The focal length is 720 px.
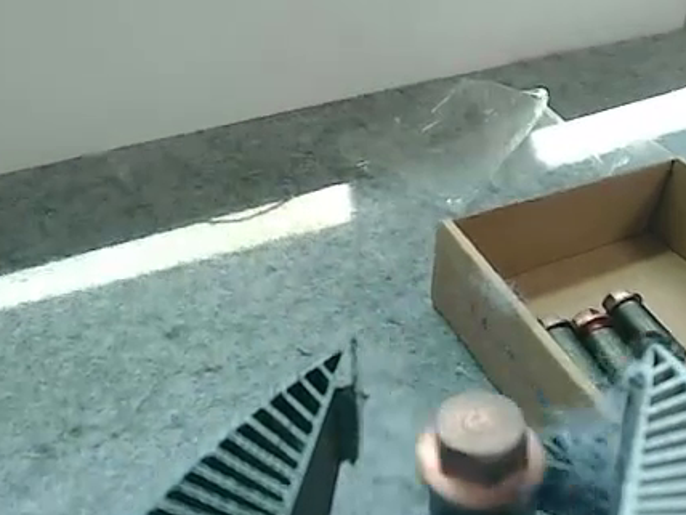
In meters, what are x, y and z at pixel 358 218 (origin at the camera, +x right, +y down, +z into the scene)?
(0.009, -0.022, 0.419)

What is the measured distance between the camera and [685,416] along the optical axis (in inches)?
3.64

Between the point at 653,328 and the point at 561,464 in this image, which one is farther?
the point at 653,328

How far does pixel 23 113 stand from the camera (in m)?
0.439

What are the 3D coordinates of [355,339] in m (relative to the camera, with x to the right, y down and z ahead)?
(0.006, 0.039, 0.344)

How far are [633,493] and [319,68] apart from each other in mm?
458

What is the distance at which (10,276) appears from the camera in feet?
1.241

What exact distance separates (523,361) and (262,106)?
0.293 meters

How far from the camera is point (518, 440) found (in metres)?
0.112

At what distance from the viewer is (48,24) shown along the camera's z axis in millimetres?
418

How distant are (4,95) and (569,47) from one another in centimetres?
43.7

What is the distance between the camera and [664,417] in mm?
93

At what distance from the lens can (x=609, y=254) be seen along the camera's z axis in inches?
15.45

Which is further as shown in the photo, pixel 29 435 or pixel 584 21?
pixel 584 21

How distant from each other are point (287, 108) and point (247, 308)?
8.12 inches

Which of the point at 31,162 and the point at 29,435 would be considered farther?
the point at 31,162

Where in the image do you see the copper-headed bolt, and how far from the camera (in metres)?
(478, 433), 0.113 metres

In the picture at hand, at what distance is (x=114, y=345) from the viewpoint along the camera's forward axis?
1.118 ft
